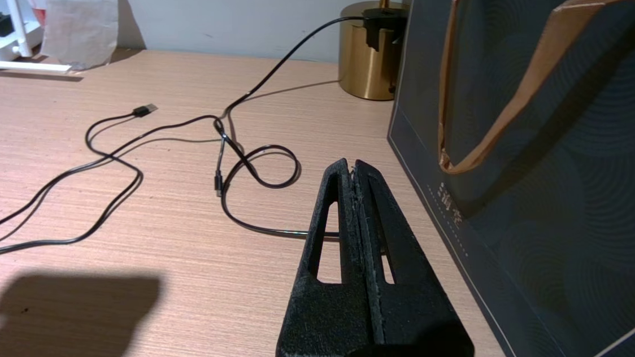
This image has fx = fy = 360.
Of the two, point (415, 23) and the dark paper bag at (551, 177), which one is farther back?
Point (415, 23).
Please compute the straight-line distance between the dark paper bag at (551, 177) and point (74, 203). Measure in centimetres.
Roughly 43.5 cm.
Which one's nearer, point (336, 55) or point (217, 328)?
Point (217, 328).
Point (74, 203) or point (125, 74): which one is farther away from the camera?
Point (125, 74).
